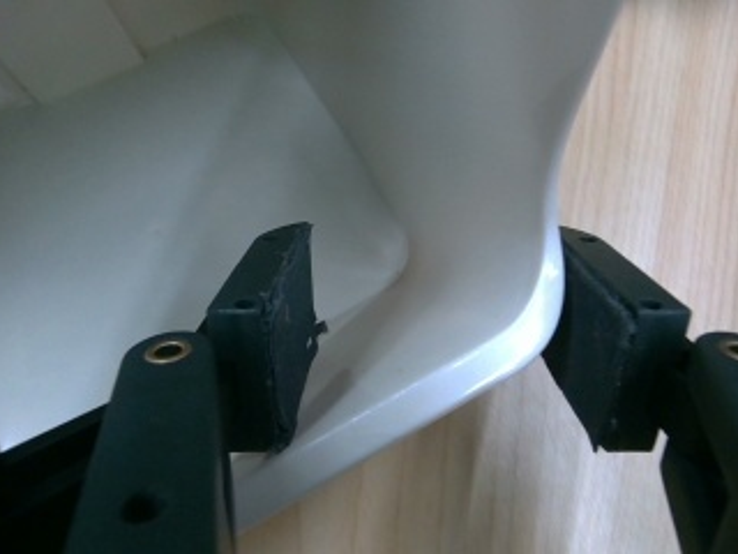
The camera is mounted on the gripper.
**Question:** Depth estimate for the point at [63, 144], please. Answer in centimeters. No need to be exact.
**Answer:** It's about 17 centimeters away.

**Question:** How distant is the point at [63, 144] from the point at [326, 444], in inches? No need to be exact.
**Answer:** Close to 6 inches.

